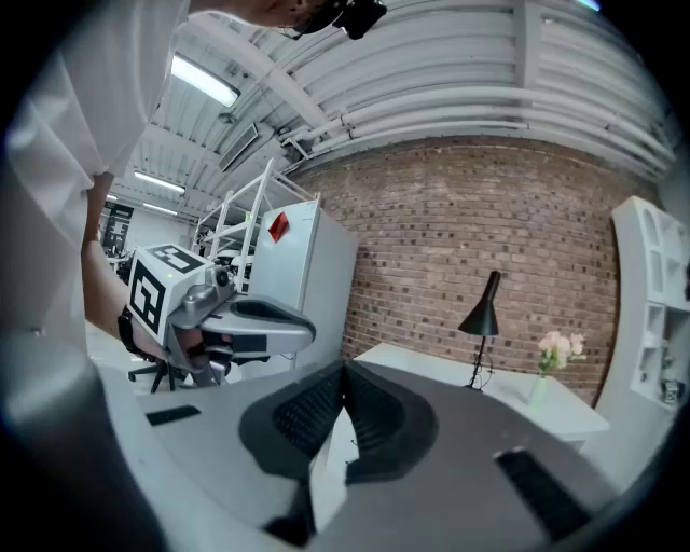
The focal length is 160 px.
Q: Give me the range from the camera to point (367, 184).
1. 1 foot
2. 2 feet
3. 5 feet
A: 3
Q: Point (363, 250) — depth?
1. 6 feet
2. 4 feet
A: 2
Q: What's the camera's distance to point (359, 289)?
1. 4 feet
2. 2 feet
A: 1
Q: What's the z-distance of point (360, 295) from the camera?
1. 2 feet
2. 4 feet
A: 2
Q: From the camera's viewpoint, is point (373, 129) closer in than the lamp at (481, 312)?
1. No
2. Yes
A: 1
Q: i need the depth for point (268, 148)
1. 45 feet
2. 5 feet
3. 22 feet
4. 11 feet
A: 2
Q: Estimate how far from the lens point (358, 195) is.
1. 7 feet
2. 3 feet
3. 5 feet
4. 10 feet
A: 3
